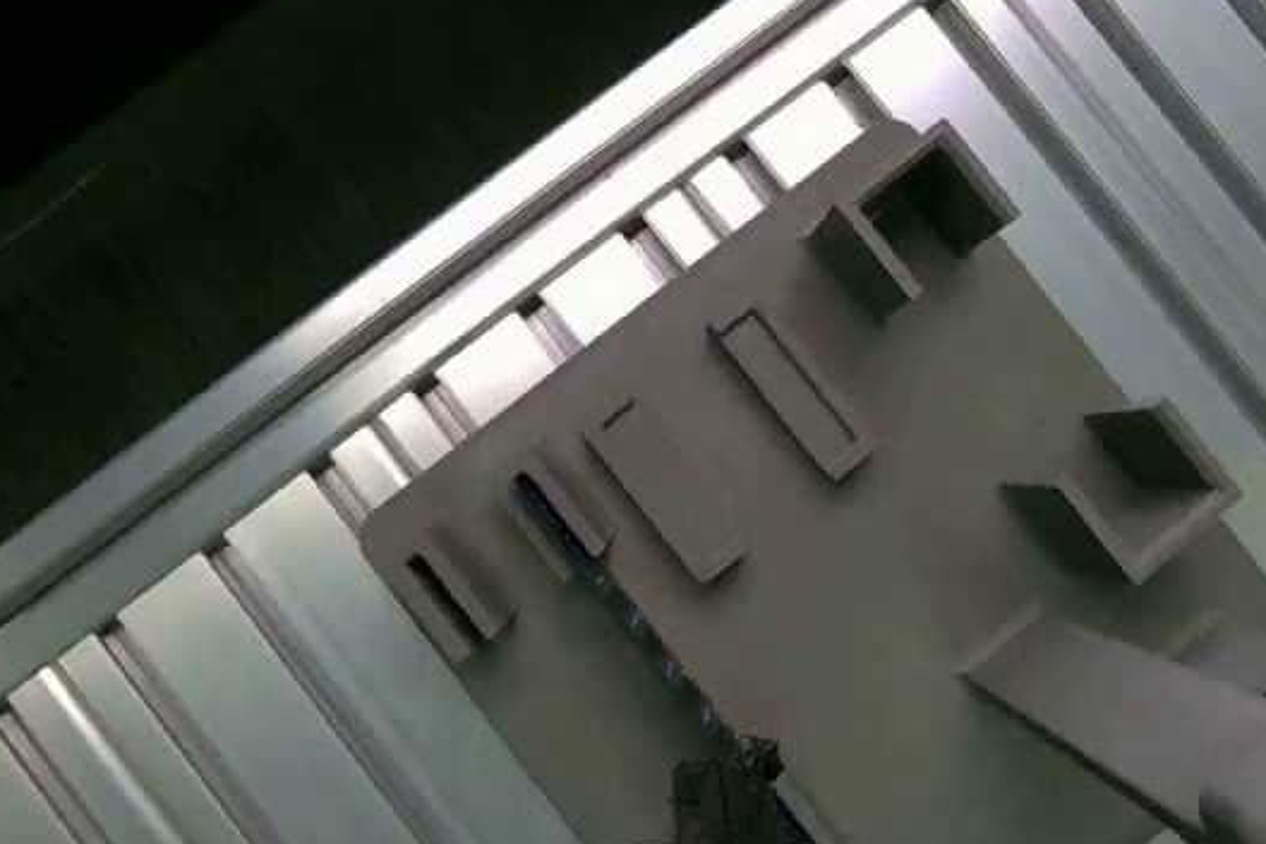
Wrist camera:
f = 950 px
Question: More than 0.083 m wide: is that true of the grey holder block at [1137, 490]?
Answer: No.

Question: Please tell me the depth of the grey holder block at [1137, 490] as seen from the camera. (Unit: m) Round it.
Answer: The camera sees the grey holder block at [1137, 490] at a depth of 0.28 m.

